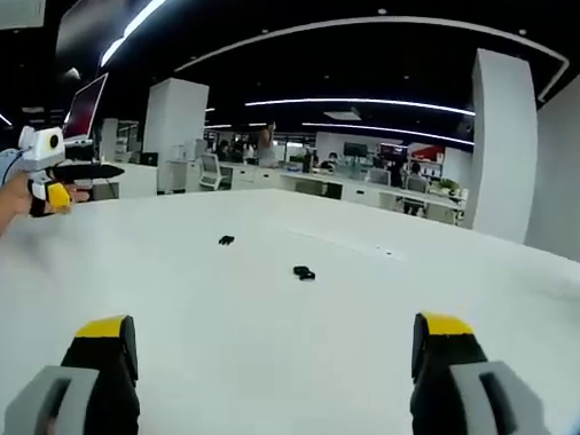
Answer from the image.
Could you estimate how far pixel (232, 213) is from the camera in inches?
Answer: 23.3 inches
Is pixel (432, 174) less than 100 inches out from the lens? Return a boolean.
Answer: False
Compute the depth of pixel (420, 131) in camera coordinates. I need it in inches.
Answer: 179.8 inches
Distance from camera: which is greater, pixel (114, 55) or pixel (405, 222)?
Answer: Pixel (114, 55)
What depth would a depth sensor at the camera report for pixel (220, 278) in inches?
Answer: 10.7 inches
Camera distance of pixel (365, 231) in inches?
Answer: 21.8 inches
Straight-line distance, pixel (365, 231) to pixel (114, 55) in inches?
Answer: 188.7 inches
